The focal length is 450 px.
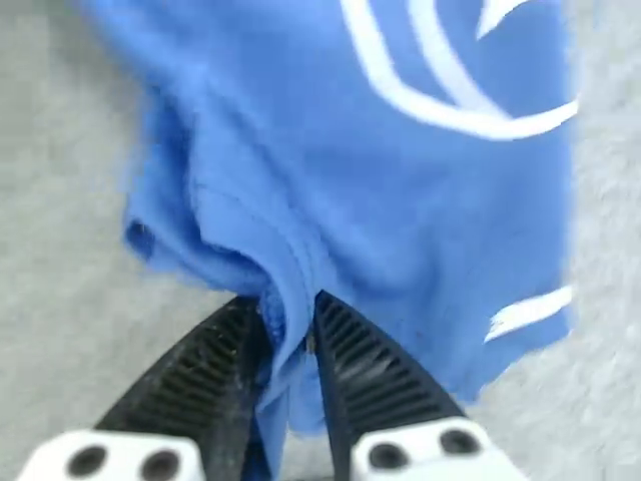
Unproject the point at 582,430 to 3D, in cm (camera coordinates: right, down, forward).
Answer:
(15.4, 11.2, 26.2)

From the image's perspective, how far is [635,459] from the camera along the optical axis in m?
0.285

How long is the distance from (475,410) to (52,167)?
22.1 cm

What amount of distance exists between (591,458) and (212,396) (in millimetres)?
283

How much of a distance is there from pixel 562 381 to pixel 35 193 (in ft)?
0.846

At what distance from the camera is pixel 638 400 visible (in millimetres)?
261

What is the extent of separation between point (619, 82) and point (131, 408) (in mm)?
202

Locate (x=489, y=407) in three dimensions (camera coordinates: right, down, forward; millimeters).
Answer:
(91, 89, 238)

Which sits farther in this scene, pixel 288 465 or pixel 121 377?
pixel 288 465

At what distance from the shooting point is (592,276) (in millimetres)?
216

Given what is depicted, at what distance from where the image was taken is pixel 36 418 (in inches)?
7.47

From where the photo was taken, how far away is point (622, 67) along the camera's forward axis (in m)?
0.176

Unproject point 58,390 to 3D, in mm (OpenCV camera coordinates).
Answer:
(-105, 63, 187)

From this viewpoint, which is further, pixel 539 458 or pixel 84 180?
pixel 539 458

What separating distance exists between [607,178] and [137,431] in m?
0.203

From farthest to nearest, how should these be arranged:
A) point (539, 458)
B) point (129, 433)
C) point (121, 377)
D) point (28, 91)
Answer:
point (539, 458) > point (121, 377) > point (28, 91) > point (129, 433)

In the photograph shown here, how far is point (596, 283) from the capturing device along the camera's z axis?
21.8cm

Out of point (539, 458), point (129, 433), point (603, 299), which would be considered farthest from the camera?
point (539, 458)

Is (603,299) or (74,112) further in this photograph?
(603,299)

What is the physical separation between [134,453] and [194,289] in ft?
0.359

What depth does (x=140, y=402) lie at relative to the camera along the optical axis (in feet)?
0.283

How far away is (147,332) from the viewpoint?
0.184 m

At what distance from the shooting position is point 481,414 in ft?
0.785
